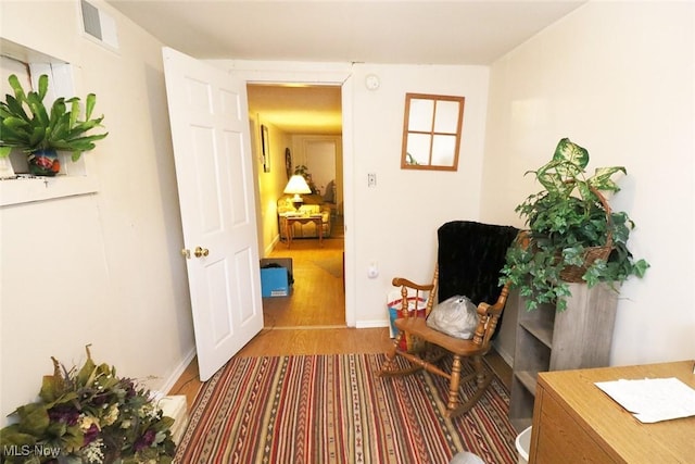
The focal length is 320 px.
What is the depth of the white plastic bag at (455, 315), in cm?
179.9
